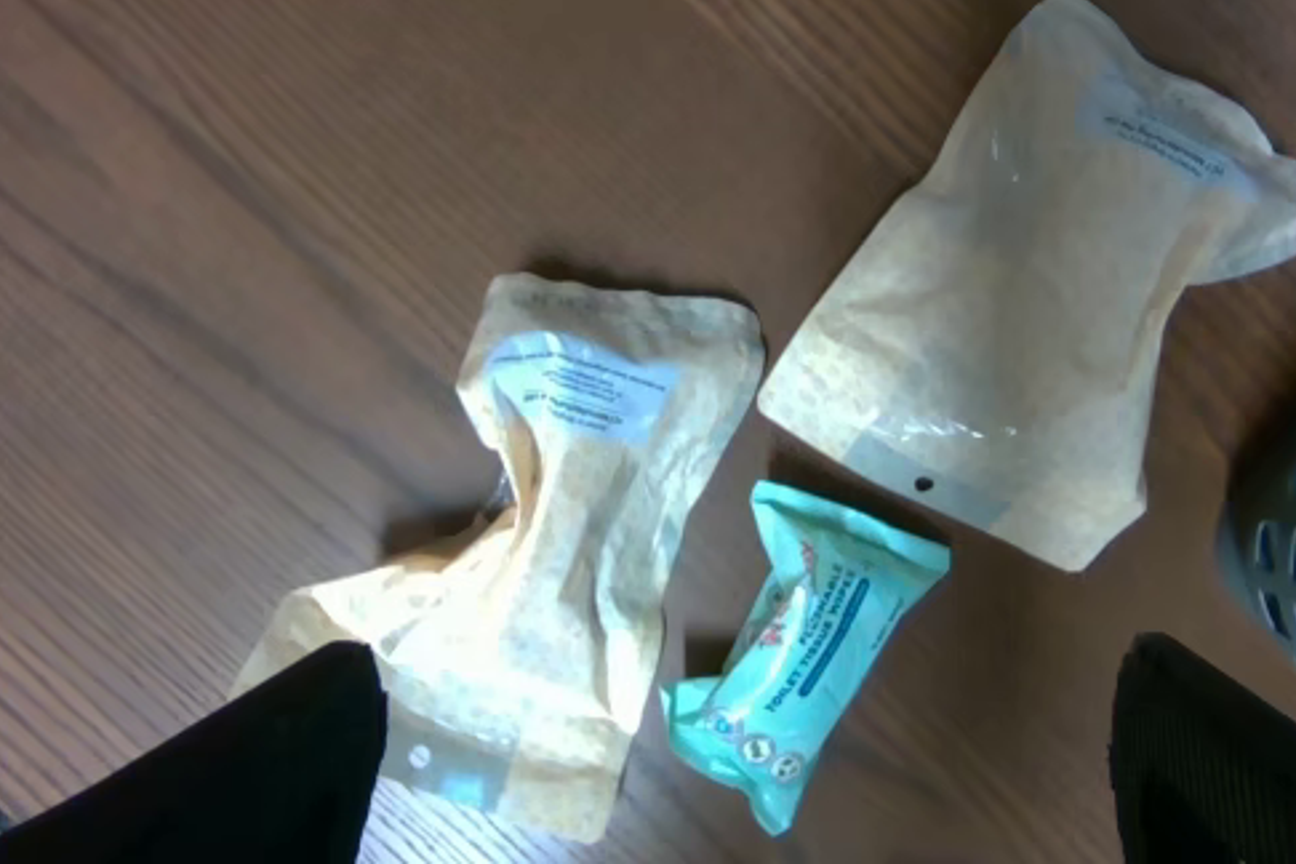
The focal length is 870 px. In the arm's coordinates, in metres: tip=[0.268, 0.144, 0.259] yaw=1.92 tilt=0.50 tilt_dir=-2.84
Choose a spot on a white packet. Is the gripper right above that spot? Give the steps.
White packet: pixel (1108, 196)
Spot straight below the gripper: (673, 497)
Offset right in the picture ~ 0.162 m
Offset up in the picture ~ 0.119 m
Picture right, in the arm's axes = (cos(yaw), sin(yaw)) = (cos(1.92), sin(1.92)) = (-0.342, 0.940)
Picture up, in the arm's axes = (-sin(yaw), cos(yaw)) = (-0.940, -0.342)
Move = offset right * picture right + offset up * picture up = 0.162 * (-0.342, 0.940) + 0.119 * (-0.940, -0.342) = (-0.167, 0.112) m
Target = tip + move = (0.268, 0.144) + (-0.167, 0.112) = (0.101, 0.256) m
Length of the move = sqrt((-0.167)**2 + 0.112**2) = 0.201 m
Lined up (within 0.02 m)? 0.201 >= 0.02, so no
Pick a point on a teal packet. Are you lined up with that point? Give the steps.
Teal packet: pixel (753, 718)
Spot straight below the gripper: (673, 497)
Offset right in the picture ~ 0.030 m
Offset up in the picture ~ -0.080 m
Picture right, in the arm's axes = (cos(yaw), sin(yaw)) = (cos(1.92), sin(1.92)) = (-0.342, 0.940)
Picture up, in the arm's axes = (-sin(yaw), cos(yaw)) = (-0.940, -0.342)
Move = offset right * picture right + offset up * picture up = 0.030 * (-0.342, 0.940) + (-0.080) * (-0.940, -0.342) = (0.065, 0.056) m
Target = tip + move = (0.268, 0.144) + (0.065, 0.056) = (0.333, 0.200) m
Length of the move = sqrt(0.065**2 + 0.056**2) = 0.086 m
Lined up (within 0.02 m)? 0.086 >= 0.02, so no
